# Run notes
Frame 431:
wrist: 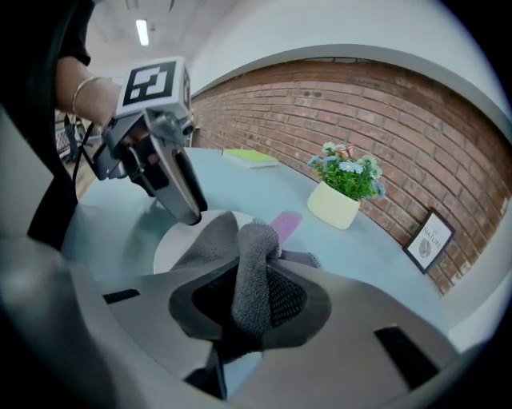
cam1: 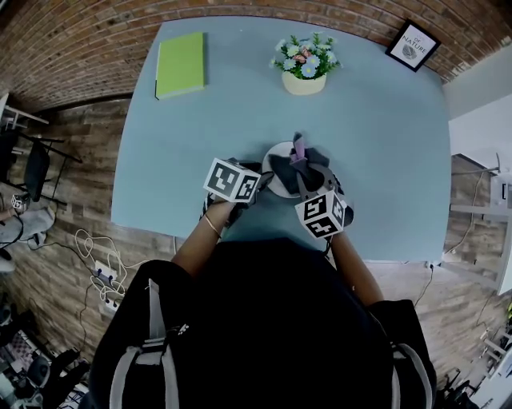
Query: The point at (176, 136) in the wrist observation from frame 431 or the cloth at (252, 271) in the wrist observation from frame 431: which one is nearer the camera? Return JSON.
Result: {"value": "cloth at (252, 271) in the wrist observation from frame 431"}
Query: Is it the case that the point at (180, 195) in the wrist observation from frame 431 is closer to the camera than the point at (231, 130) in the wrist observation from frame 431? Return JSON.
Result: {"value": true}
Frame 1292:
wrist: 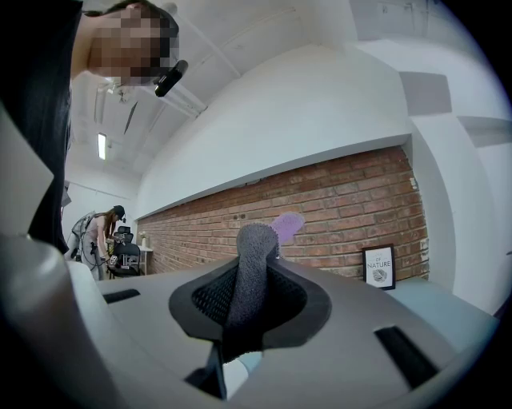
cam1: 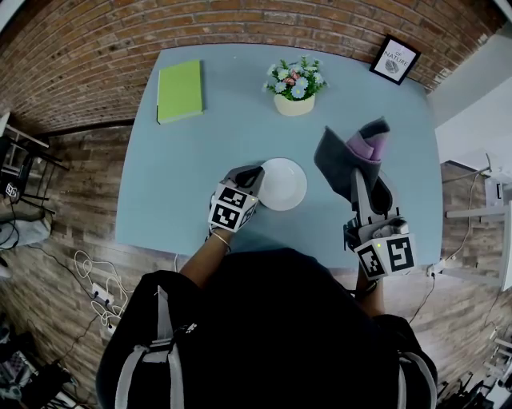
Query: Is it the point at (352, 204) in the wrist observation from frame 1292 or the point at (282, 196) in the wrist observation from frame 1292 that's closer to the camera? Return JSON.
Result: {"value": "point at (352, 204) in the wrist observation from frame 1292"}
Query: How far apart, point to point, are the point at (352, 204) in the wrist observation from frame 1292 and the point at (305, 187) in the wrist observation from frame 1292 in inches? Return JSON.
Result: {"value_in": 10.6}
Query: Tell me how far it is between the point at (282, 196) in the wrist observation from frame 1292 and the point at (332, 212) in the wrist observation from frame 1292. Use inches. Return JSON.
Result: {"value_in": 11.8}
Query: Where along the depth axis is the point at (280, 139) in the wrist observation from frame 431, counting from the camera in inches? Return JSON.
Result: {"value_in": 28.5}
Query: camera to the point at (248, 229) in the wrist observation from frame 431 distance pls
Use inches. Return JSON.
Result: {"value_in": 4.4}
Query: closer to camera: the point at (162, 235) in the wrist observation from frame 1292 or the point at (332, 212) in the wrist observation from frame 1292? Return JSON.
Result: {"value": "point at (332, 212) in the wrist observation from frame 1292"}
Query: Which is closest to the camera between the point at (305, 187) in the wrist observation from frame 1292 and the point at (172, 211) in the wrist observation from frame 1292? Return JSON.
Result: {"value": "point at (305, 187) in the wrist observation from frame 1292"}
